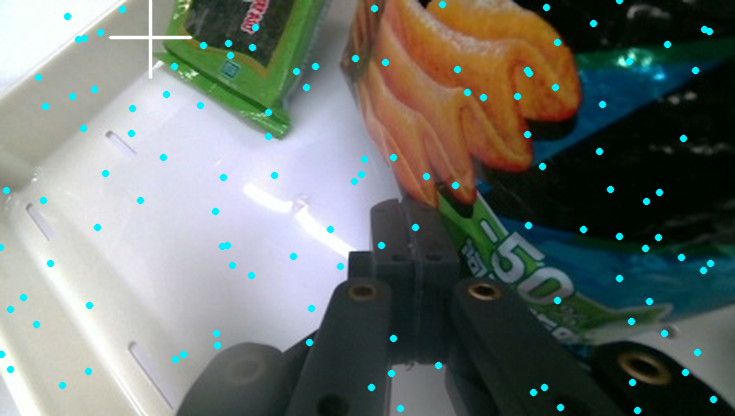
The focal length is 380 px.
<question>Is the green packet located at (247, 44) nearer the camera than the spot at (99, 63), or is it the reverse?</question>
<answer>the green packet located at (247, 44)</answer>
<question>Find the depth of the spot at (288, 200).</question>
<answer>16.6 centimeters</answer>
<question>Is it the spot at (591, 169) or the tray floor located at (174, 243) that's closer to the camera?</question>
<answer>the spot at (591, 169)</answer>
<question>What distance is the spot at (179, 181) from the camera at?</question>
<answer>18.5 centimeters</answer>
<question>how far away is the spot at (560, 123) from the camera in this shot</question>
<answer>7.4 centimeters</answer>
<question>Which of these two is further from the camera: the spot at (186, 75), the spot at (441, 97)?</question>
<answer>the spot at (186, 75)</answer>
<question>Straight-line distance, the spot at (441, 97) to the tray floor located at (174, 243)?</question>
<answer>14.2 centimeters</answer>
